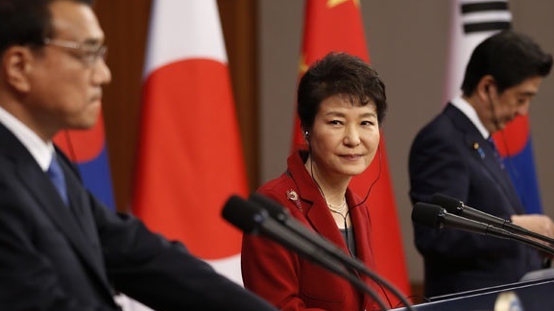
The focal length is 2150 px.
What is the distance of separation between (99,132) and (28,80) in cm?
538

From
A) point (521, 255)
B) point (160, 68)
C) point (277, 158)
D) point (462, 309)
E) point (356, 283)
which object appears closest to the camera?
point (356, 283)

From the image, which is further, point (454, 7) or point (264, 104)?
point (264, 104)

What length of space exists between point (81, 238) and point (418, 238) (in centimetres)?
331

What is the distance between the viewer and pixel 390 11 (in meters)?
12.7

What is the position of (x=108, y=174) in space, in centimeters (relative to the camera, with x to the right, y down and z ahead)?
(-71, 8, 903)

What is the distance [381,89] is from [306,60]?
405cm

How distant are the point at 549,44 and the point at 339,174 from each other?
7.12 meters

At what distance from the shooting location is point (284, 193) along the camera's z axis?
5301mm

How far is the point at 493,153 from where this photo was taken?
292 inches

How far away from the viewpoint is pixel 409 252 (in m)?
12.5

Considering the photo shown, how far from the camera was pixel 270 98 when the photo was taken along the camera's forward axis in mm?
12928

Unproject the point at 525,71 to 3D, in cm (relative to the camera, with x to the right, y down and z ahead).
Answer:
(84, -28, 728)

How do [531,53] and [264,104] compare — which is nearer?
[531,53]

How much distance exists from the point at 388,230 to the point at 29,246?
622cm

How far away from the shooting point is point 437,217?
195 inches

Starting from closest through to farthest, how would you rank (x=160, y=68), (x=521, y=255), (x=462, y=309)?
1. (x=462, y=309)
2. (x=521, y=255)
3. (x=160, y=68)

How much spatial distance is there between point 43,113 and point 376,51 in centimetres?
908

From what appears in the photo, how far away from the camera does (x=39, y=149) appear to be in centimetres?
372

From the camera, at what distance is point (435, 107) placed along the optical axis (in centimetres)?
1250

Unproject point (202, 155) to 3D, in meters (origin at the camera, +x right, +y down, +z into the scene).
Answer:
(-0.32, 0.00, 9.13)

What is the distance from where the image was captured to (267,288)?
4.96 metres

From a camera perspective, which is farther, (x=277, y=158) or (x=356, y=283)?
(x=277, y=158)
